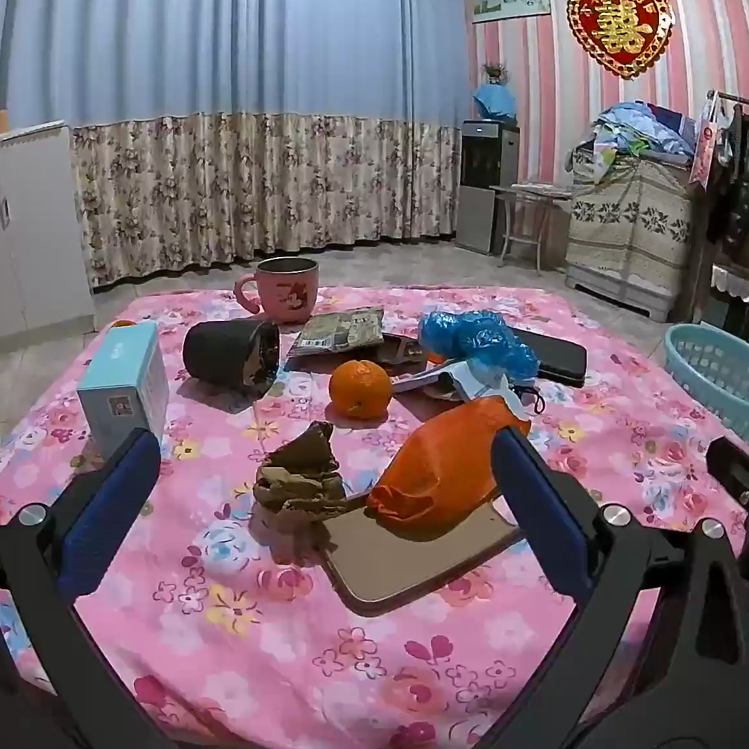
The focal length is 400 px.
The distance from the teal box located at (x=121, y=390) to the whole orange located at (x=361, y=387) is 0.182 m.
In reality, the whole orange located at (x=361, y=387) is 0.051 m wide.
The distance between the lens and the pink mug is 0.478 m.
